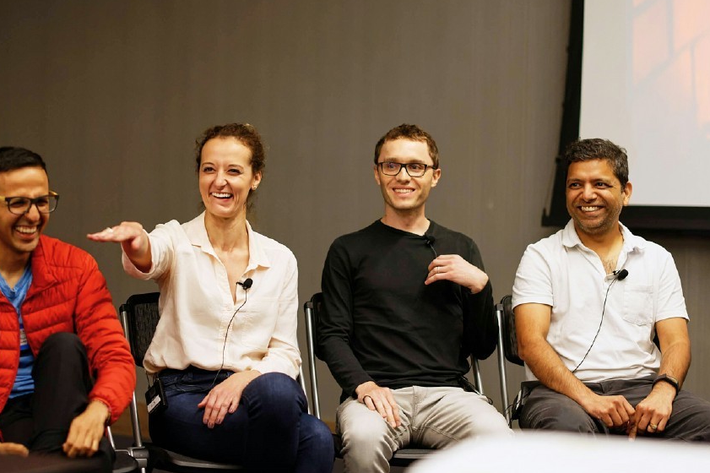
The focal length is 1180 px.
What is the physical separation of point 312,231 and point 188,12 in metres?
1.16

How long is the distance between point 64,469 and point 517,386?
3086mm

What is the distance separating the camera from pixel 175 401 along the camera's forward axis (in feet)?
9.94

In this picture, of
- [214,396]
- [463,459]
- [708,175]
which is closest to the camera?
[463,459]

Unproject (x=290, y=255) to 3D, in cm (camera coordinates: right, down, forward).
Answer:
(-18, 5, 331)

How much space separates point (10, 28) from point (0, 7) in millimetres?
131

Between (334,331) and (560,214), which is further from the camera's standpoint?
(560,214)

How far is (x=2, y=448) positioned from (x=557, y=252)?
1609 mm

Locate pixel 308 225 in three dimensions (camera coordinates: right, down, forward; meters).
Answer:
(-0.19, -0.04, 4.82)

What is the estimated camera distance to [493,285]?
4481 millimetres

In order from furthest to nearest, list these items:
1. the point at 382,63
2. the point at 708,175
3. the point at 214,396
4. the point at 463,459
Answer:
1. the point at 382,63
2. the point at 708,175
3. the point at 214,396
4. the point at 463,459

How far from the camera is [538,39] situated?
14.0 ft

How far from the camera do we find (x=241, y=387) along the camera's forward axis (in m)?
2.95

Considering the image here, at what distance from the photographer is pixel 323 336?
3.33 m

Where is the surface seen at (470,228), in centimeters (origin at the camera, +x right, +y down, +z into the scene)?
(44, -3, 448)

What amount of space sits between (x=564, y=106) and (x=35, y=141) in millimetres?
2678

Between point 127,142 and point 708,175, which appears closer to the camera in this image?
point 708,175

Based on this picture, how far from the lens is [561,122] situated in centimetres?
423

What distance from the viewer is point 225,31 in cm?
503

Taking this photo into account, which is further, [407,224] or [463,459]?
[407,224]

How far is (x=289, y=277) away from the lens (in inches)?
129

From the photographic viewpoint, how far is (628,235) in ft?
11.3

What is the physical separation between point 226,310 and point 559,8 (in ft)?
6.07
